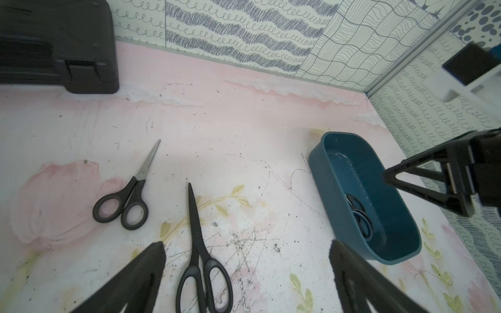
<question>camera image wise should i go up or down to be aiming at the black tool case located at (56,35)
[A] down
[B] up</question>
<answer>[B]</answer>
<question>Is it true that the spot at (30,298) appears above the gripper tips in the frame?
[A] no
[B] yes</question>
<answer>[A]</answer>
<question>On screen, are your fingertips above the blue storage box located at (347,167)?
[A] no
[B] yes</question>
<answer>[A]</answer>
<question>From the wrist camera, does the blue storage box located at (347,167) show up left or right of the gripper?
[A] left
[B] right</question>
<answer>[B]</answer>
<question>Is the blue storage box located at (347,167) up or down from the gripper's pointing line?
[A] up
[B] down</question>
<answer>[B]</answer>
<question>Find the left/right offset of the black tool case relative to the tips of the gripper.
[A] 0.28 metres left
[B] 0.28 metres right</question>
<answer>[A]</answer>
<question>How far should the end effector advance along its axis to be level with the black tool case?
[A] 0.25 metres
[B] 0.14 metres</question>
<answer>[A]</answer>
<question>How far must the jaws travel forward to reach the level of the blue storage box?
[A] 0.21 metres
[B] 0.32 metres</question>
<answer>[B]</answer>
